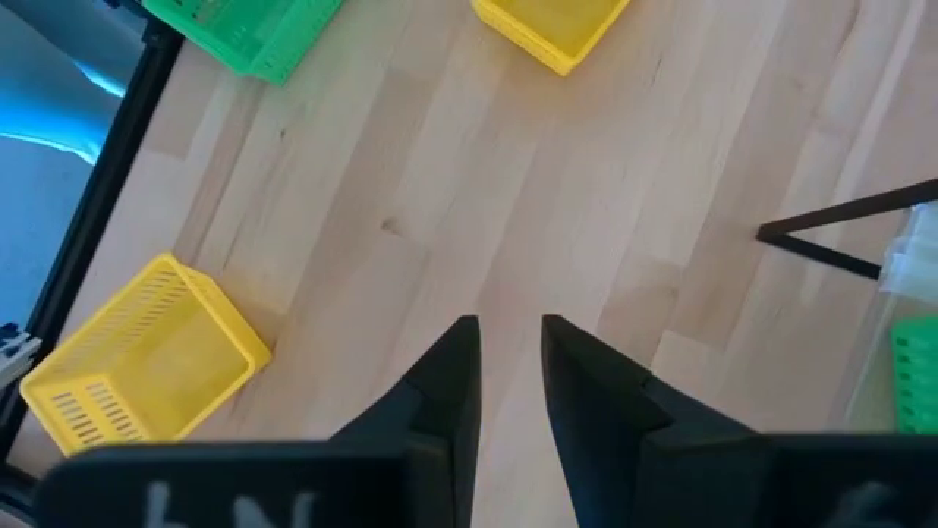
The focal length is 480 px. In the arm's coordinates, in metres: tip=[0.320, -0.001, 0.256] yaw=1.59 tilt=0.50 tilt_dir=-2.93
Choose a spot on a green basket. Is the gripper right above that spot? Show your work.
Green basket: pixel (255, 27)
Where the gripper would land: (515, 332)
Error right in the image ≈ -0.227 m
Error up in the image ≈ 0.265 m
Image right, in the arm's axes = (cos(yaw), sin(yaw)) = (cos(1.59), sin(1.59)) = (-0.019, 1.000)
Image up, in the arm's axes = (-sin(yaw), cos(yaw)) = (-1.000, -0.019)
Move = error right × image right + error up × image up = -0.227 × (-0.019, 1.000) + 0.265 × (-1.000, -0.019) = (-0.261, -0.232) m
Goal = tip + move = (0.320, -0.001) + (-0.261, -0.232) = (0.059, -0.233) m
Distance to move = √((-0.261)² + (-0.232)²) = 0.349 m
Lined up (within 0.02 m)? 0.349 ≥ 0.02, so no
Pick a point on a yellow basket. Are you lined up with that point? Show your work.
Yellow basket: pixel (132, 382)
Where the gripper would land: (515, 332)
Error right in the image ≈ -0.318 m
Error up in the image ≈ -0.044 m
Image right, in the arm's axes = (cos(yaw), sin(yaw)) = (cos(1.59), sin(1.59)) = (-0.019, 1.000)
Image up, in the arm's axes = (-sin(yaw), cos(yaw)) = (-1.000, -0.019)
Move = error right × image right + error up × image up = -0.318 × (-0.019, 1.000) + (-0.044) × (-1.000, -0.019) = (0.050, -0.317) m
Goal = tip + move = (0.320, -0.001) + (0.050, -0.317) = (0.370, -0.318) m
Distance to move = √(0.050² + (-0.317)²) = 0.321 m
Lined up (within 0.02 m)? 0.321 ≥ 0.02, so no
